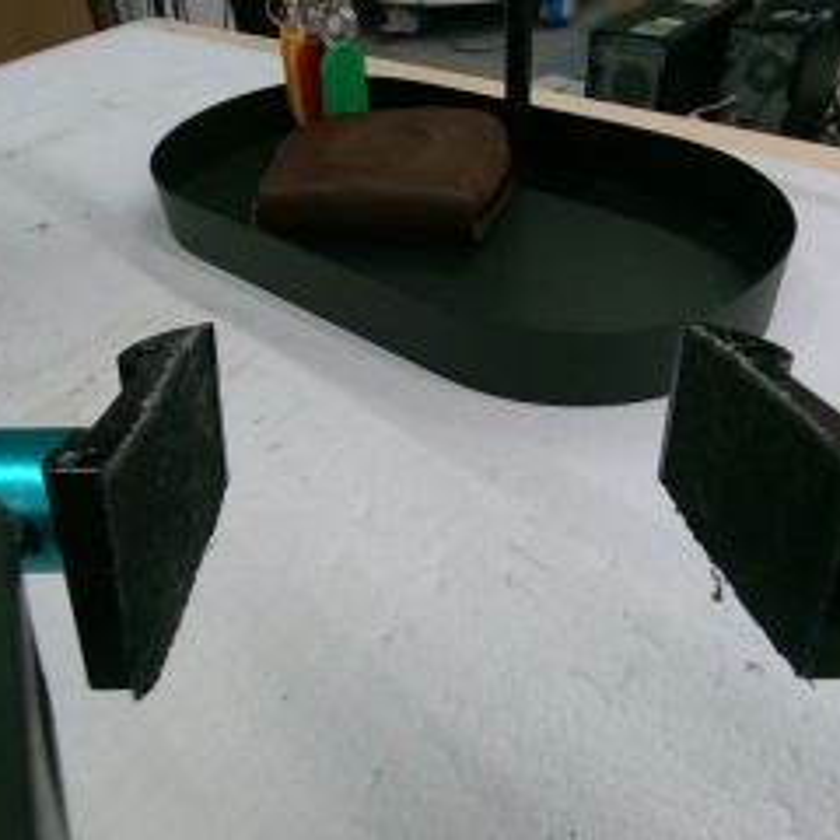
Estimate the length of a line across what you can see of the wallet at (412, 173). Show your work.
Physical size ≈ 10.9 cm
Edges: (264, 173), (509, 173)
Size in the image = 509 − 264 = 245 px
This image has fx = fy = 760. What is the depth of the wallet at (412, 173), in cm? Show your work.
Distance from the camera = focal length × physical size / size in the image = 760 × 10.9 / 245 = 33.8 cm
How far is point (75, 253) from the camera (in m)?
0.360
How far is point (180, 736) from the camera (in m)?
0.175
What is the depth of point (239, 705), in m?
0.180
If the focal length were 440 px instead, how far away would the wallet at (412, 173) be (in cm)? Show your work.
Distance from the camera = focal length × physical size / size in the image = 440 × 10.9 / 245 = 19.6 cm
